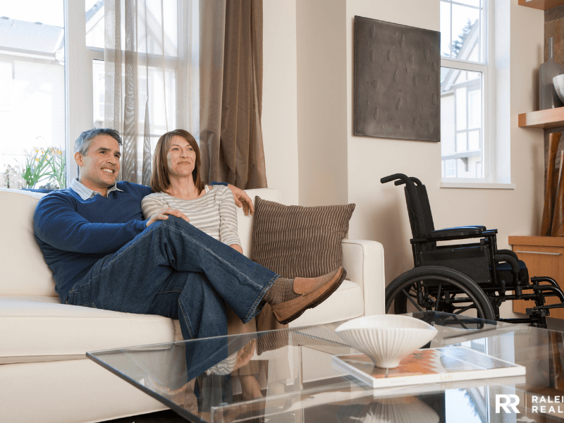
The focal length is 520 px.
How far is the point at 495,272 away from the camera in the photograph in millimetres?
2416

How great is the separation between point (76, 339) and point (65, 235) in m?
0.47

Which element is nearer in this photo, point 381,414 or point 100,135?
point 381,414

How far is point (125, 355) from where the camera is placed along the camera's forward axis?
1.07 meters

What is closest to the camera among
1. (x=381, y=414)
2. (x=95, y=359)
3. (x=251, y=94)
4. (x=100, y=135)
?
(x=381, y=414)

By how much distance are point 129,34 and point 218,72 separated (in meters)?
0.49

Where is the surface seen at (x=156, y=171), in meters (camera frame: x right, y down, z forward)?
(-0.58, -0.18, 2.40)

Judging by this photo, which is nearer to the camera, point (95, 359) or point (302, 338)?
point (95, 359)

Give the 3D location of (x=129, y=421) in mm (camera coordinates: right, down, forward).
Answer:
(-515, 711, 1751)

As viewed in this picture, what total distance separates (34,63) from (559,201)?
3.21 m

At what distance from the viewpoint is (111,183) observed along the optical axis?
2.27 metres

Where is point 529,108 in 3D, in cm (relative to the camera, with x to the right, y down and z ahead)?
(177, -74, 377)

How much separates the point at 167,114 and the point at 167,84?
164 millimetres

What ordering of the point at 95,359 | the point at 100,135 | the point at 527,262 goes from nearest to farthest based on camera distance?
1. the point at 95,359
2. the point at 100,135
3. the point at 527,262

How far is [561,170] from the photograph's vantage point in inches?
133

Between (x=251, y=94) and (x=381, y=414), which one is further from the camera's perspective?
(x=251, y=94)

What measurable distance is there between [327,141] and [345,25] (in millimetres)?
663

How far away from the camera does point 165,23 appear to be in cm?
279

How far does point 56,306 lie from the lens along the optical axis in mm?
1637

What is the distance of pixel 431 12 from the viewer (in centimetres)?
327

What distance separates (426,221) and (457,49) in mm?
1623

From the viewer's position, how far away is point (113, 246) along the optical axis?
1.87 meters

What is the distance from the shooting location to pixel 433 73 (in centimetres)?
325
